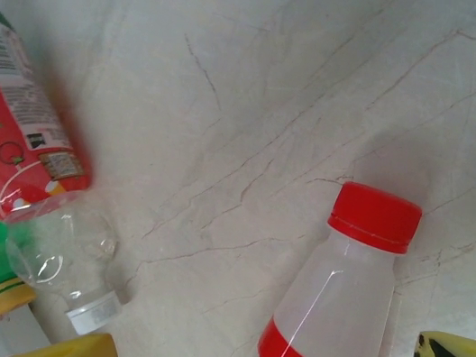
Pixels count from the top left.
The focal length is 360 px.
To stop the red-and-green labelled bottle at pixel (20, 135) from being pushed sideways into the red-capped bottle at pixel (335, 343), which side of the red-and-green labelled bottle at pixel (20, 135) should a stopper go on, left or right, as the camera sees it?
right
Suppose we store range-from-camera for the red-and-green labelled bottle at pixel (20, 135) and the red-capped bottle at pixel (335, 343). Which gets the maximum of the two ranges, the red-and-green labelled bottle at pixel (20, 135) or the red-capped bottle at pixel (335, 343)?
the red-and-green labelled bottle
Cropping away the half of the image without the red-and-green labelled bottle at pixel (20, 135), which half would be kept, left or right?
left
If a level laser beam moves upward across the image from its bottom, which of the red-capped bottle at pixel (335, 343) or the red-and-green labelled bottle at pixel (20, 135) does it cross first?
the red-capped bottle
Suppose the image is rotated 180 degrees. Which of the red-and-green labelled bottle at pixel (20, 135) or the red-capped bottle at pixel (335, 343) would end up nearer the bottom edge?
the red-and-green labelled bottle
